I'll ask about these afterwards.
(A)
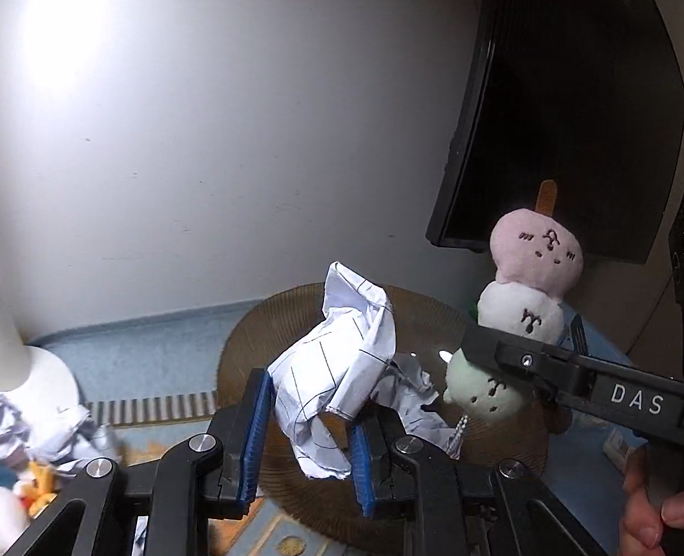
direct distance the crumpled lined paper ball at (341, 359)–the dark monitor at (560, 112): 13.4 inches.
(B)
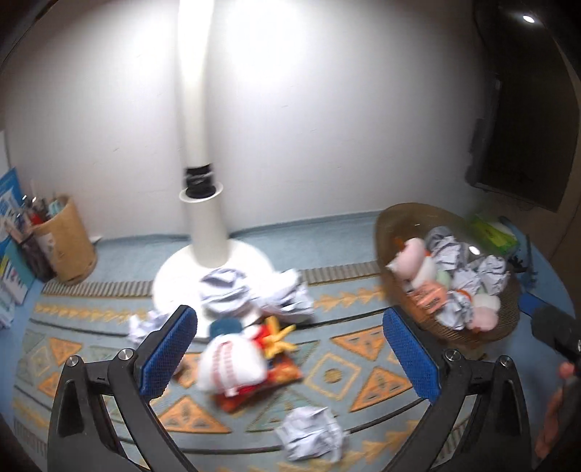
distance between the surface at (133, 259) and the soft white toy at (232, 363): 10.0 inches.
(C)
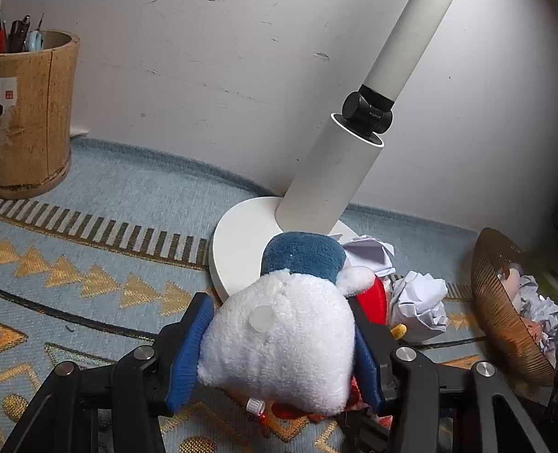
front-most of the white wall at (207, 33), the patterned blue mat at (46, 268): The patterned blue mat.
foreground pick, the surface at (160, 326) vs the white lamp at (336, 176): The surface at (160, 326).
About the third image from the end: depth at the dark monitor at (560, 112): 10.6 inches.
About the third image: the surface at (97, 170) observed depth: 8.7 inches.
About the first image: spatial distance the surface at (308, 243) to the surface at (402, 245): 4.8 inches.
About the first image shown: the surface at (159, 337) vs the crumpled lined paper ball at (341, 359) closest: The crumpled lined paper ball at (341, 359).
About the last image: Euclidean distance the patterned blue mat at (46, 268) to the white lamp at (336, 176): 8.3 inches.
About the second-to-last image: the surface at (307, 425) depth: 5.6 inches.
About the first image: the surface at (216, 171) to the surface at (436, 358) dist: 10.4 inches.
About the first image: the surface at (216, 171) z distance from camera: 10.6 inches.
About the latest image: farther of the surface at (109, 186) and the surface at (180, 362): The surface at (109, 186).
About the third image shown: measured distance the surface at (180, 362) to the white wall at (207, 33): 9.0 inches.
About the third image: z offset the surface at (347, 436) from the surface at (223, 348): 2.0 inches.
